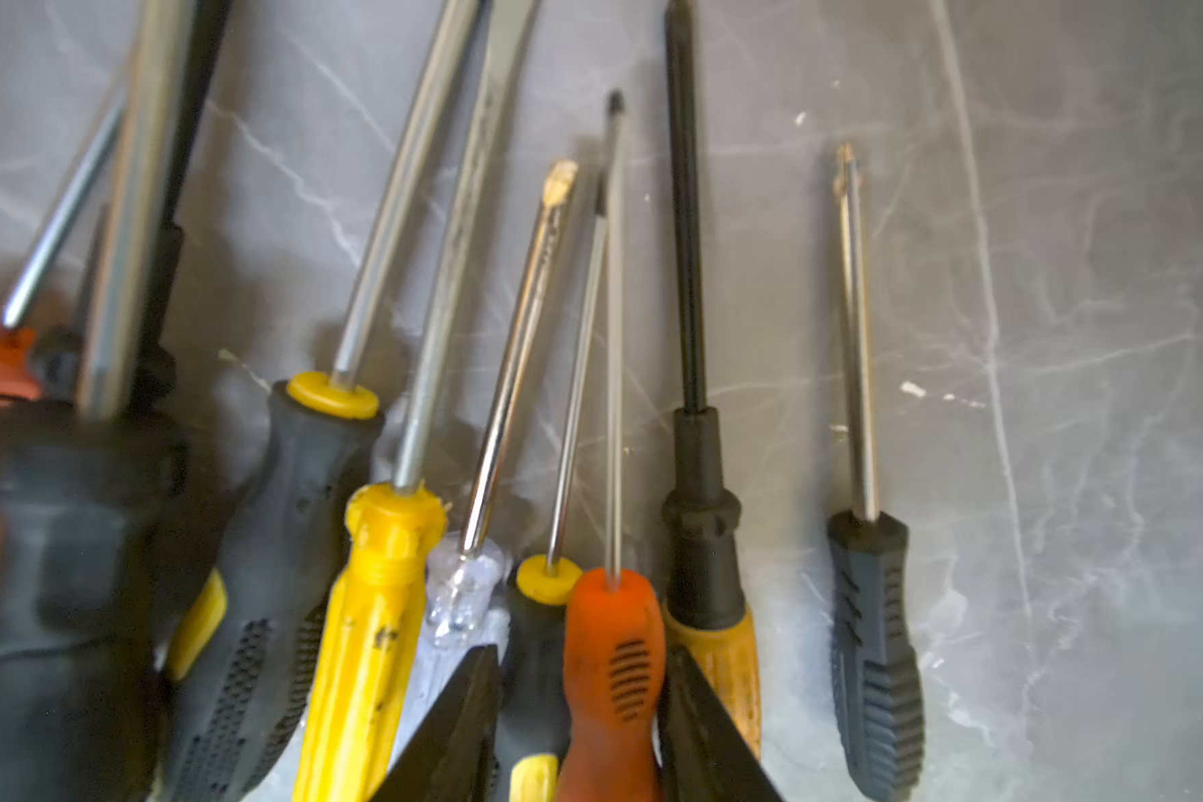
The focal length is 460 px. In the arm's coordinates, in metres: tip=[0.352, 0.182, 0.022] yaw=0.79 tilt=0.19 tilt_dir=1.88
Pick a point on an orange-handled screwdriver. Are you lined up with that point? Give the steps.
Orange-handled screwdriver: at (616, 671)
Going straight down, the gripper lands at: (566, 670)
Gap right in the picture ≈ 0.008 m
Gap up in the picture ≈ 0.012 m
Picture right, in the arm's axes = (cos(yaw), sin(yaw)) = (cos(0.79), sin(0.79)) = (0.704, 0.710)
Picture up, in the arm's axes = (-sin(yaw), cos(yaw)) = (-0.710, 0.704)
Move = gap right · picture right + gap up · picture up = 0.008 · (0.704, 0.710) + 0.012 · (-0.710, 0.704) = (-0.003, 0.014) m
Target = tip + move = (0.352, 0.182) + (-0.003, 0.014) = (0.349, 0.196) m
Length of the move = √((-0.003)² + 0.014²) = 0.014 m
Lined up (within 0.02 m)? 0.014 < 0.02, so yes
